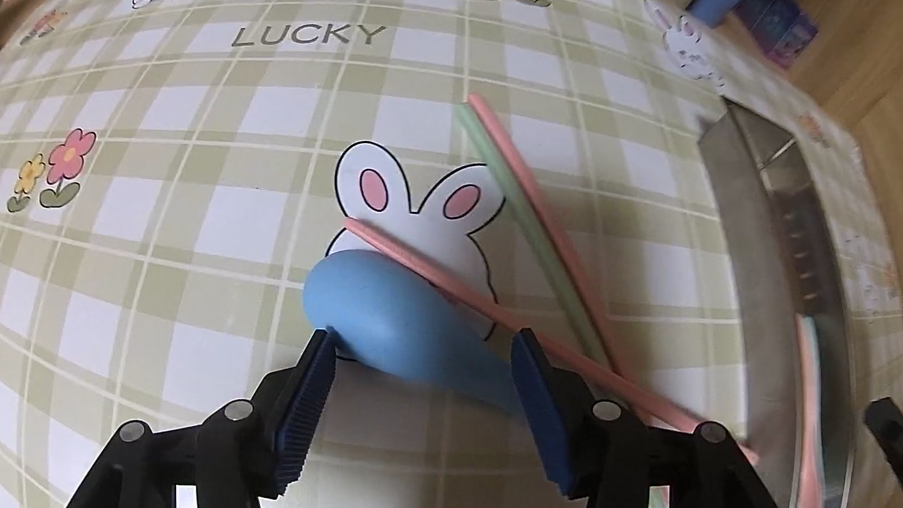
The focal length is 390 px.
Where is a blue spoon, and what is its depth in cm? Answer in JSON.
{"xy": [386, 316], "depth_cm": 11.8}
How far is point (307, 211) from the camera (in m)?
0.151
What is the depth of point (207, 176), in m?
0.153
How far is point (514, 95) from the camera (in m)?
0.192
